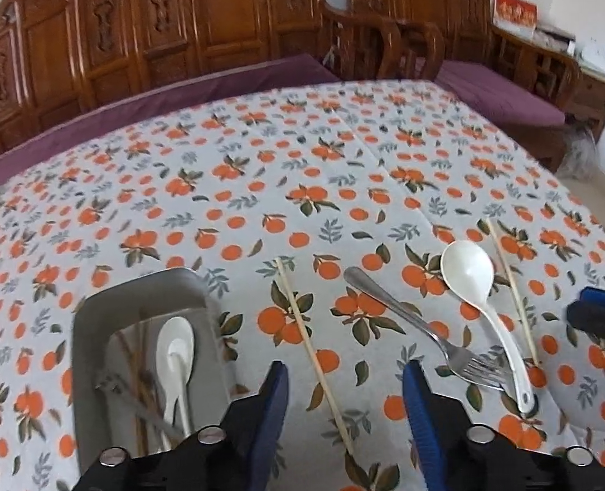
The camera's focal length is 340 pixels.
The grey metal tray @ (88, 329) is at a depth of 25.0 centimetres.
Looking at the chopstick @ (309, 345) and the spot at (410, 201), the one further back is the spot at (410, 201).
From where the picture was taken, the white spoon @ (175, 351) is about 25.4 centimetres away.
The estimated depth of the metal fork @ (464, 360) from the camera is 25.3 centimetres.
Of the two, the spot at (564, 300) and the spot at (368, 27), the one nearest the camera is the spot at (564, 300).
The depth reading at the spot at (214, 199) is 41.3 centimetres.
